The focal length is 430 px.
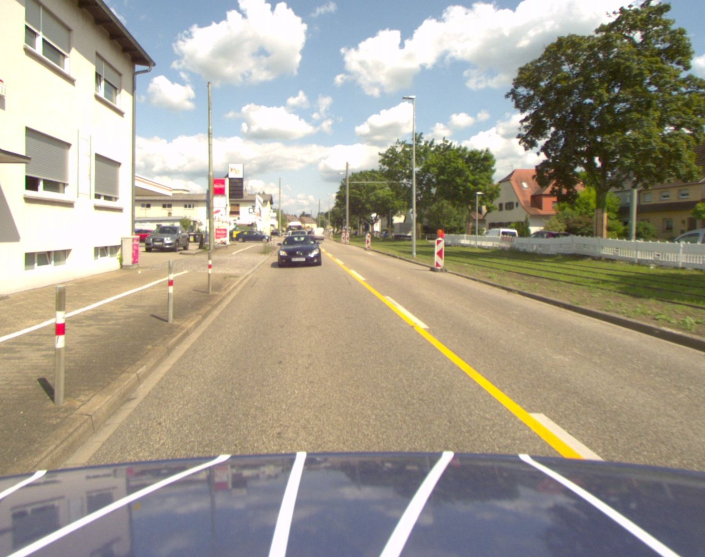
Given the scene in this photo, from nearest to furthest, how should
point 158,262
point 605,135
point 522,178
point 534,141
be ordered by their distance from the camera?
point 158,262 < point 605,135 < point 534,141 < point 522,178

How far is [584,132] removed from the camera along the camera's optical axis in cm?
2508

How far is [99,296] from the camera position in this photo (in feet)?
30.6

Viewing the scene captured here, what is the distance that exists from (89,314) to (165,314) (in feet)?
4.37

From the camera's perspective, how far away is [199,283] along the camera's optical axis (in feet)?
39.5

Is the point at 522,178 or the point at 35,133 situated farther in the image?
the point at 522,178

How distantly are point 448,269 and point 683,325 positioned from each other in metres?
10.1

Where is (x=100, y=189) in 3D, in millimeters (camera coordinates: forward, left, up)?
(12054, 7649, 2681)

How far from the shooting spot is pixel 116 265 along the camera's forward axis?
13288mm

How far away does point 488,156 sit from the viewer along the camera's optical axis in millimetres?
39695

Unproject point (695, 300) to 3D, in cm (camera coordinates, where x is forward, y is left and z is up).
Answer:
(1127, -784, -42)

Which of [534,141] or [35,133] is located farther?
[534,141]

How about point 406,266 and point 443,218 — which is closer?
point 406,266

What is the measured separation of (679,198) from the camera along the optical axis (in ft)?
135

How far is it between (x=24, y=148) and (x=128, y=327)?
5372mm

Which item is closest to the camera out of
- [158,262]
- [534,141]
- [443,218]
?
[158,262]

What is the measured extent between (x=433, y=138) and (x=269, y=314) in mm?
53123

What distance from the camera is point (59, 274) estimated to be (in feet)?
32.8

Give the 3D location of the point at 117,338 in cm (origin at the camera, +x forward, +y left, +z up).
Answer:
(600, 343, -86)

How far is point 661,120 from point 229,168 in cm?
3009

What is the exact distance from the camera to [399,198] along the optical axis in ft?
231

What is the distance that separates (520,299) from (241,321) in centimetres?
670

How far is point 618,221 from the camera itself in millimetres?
42100
